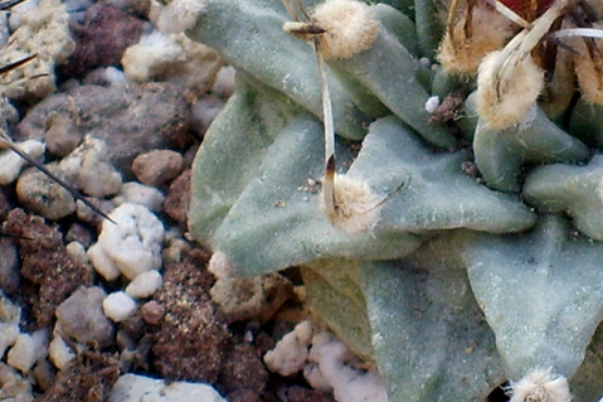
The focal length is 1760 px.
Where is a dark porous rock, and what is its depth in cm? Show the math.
Location: (118, 117)
Opposite edges: (27, 114), (190, 120)
Size in pixels = sqrt((190 - 27)**2 + (120 - 114)**2) = 163 px
Real size ~ 2.0 cm
Distance = focal length * real size / size in pixels = 1760 * 2.0 / 163 = 21.6 cm
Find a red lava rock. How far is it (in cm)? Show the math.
Location: (189, 327)
Opposite edges: (185, 258), (191, 379)
Size in pixels = sqrt((191 - 185)**2 + (379 - 258)**2) = 121 px
Real size ~ 1.4 cm
Distance = focal length * real size / size in pixels = 1760 * 1.4 / 121 = 20.4 cm
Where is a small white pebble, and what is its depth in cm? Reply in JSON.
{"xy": [132, 240], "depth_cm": 20.3}
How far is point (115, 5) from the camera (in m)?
0.226
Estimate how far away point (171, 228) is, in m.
0.208
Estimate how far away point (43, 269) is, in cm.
19.8
